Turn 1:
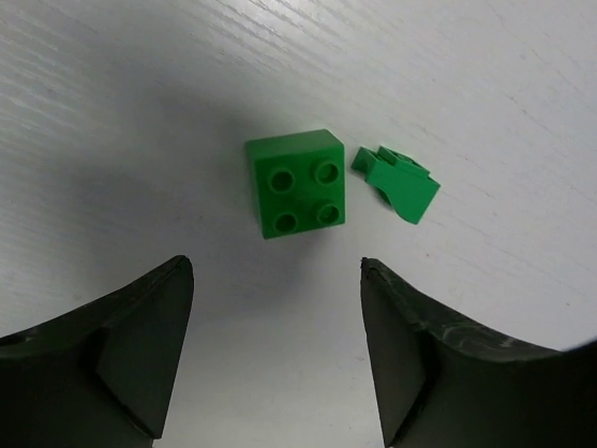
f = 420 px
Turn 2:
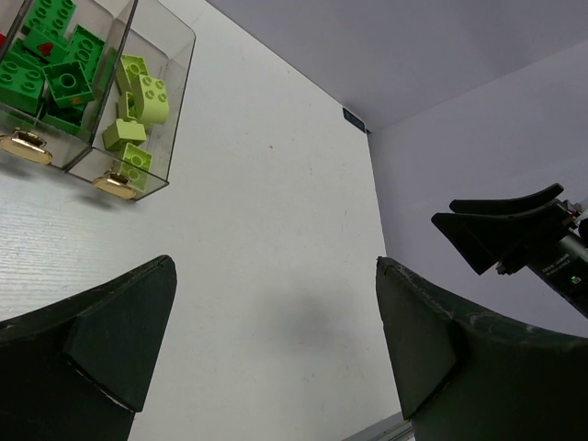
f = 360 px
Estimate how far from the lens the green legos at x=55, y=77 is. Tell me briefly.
About 32.6 cm from the camera.
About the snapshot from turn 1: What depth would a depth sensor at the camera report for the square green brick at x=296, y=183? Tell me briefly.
Maybe 14.4 cm.
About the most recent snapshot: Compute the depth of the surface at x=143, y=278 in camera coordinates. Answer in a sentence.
The surface at x=143, y=278 sits about 11.8 cm away.
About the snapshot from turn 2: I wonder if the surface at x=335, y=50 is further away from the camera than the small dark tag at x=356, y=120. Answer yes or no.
no
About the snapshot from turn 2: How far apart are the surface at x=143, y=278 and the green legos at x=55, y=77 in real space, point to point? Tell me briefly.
About 30.6 cm.
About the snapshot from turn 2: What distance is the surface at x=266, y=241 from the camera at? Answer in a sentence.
That's 55.5 cm.
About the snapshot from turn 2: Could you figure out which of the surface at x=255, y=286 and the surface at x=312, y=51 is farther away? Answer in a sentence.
The surface at x=312, y=51 lies farther out.
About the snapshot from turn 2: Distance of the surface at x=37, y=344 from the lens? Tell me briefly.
About 6.9 cm from the camera.
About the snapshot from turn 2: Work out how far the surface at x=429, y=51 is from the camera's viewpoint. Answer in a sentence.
That's 73.6 cm.
